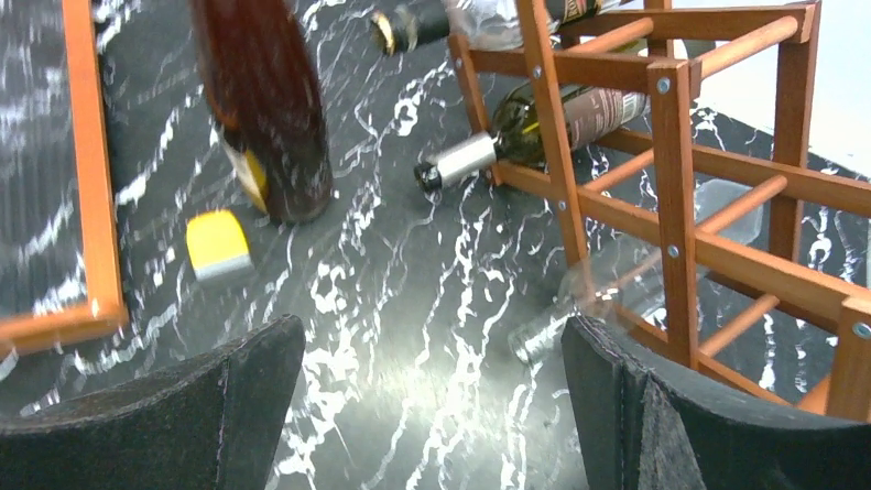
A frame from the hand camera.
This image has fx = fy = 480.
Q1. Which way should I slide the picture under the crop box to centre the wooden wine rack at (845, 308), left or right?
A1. left

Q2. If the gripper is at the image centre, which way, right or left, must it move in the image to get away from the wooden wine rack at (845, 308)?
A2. left

